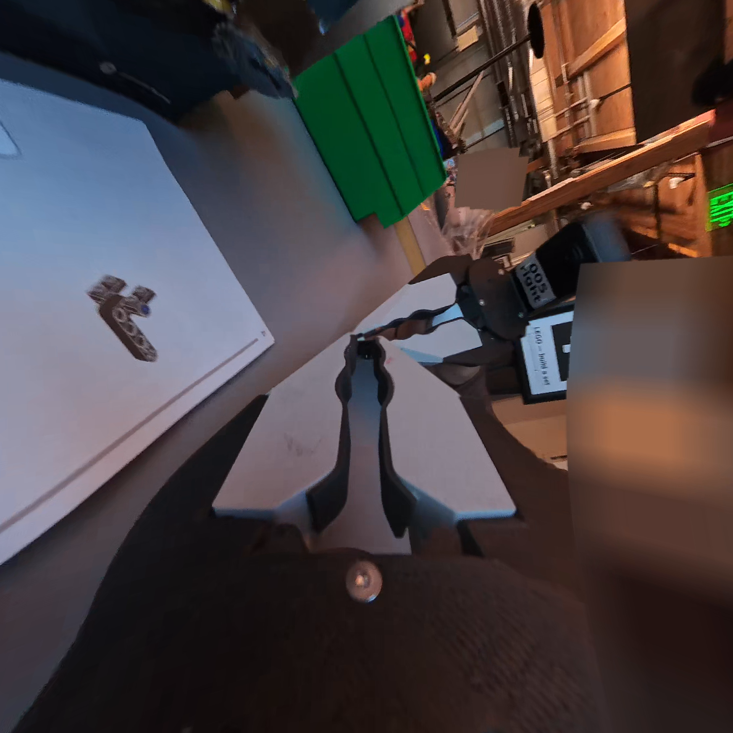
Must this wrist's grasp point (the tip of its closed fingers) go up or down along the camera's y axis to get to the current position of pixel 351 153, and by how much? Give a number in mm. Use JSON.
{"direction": "up", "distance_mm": 187}

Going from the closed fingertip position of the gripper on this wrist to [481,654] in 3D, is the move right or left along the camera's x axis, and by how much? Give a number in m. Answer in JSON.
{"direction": "right", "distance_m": 0.016}

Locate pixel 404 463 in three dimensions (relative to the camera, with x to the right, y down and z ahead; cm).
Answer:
(0.9, 2.3, 7.4)

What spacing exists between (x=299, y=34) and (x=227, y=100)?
3.93 inches

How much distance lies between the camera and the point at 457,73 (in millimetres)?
4756

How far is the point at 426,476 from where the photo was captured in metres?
0.07

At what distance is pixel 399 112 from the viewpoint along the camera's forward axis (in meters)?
0.26

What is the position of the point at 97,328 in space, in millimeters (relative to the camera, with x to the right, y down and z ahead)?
(-78, -11, 89)

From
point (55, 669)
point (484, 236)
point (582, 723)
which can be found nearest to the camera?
point (582, 723)

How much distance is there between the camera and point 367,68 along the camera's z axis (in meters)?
0.25

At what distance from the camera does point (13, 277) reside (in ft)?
0.25

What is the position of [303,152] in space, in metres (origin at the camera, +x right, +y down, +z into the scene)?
(-0.054, -0.184, 0.264)

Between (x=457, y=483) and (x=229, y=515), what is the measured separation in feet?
0.16

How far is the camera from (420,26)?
4.09m

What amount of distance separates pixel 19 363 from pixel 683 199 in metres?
5.46

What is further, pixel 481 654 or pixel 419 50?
pixel 419 50

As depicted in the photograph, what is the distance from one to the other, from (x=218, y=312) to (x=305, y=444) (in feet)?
0.27

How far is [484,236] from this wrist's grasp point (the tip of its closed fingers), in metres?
1.07

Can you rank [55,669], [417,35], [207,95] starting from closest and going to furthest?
[55,669] < [207,95] < [417,35]

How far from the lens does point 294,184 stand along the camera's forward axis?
233 millimetres

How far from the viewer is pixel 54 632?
0.222ft

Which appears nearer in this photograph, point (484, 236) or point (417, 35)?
point (484, 236)

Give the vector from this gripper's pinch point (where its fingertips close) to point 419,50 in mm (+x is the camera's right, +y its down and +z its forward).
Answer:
(745, -4431, 4181)

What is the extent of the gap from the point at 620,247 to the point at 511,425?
16.006ft

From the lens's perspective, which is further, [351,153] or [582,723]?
[351,153]

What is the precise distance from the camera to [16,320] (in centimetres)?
7.4
